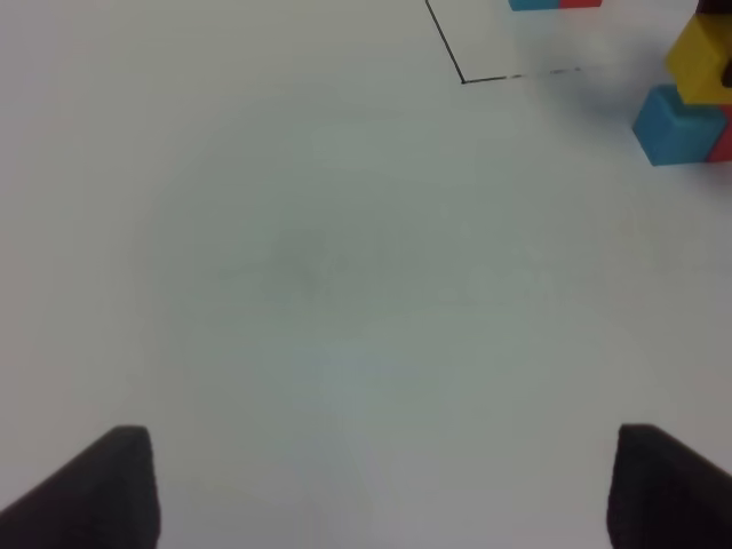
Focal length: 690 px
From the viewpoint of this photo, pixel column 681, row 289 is 17.1 inches away.
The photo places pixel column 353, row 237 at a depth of 17.2 inches.
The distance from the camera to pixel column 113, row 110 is 19.2 inches.
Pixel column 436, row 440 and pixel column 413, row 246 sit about 5.1 inches from each other.
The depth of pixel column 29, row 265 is 16.0 inches.
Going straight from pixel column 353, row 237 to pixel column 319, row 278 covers 1.5 inches.
